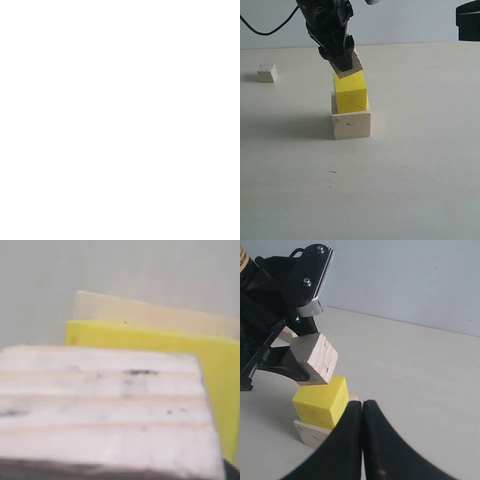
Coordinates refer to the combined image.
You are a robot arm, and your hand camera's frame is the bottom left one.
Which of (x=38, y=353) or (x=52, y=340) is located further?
(x=52, y=340)

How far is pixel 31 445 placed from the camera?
0.085 metres

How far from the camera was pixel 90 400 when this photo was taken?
9.9 cm

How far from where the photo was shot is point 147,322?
22.6cm

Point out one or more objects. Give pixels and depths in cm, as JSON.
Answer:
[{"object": "yellow cube", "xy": [219, 374], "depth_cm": 16.7}]

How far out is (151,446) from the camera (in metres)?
0.087

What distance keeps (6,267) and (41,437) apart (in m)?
0.243

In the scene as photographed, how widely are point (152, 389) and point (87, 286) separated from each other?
0.693ft

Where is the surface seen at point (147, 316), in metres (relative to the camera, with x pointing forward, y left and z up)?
(0.226, -0.012, 0.019)

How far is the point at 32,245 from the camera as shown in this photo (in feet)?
1.016

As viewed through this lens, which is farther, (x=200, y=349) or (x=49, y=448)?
(x=200, y=349)

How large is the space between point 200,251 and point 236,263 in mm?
21

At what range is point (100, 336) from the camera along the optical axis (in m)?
0.170

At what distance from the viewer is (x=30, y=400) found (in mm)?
98

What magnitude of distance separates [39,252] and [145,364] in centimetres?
21.2

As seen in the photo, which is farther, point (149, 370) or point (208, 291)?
point (208, 291)

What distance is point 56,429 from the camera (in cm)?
8.9

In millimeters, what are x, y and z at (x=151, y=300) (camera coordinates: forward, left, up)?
(304, -18, 34)
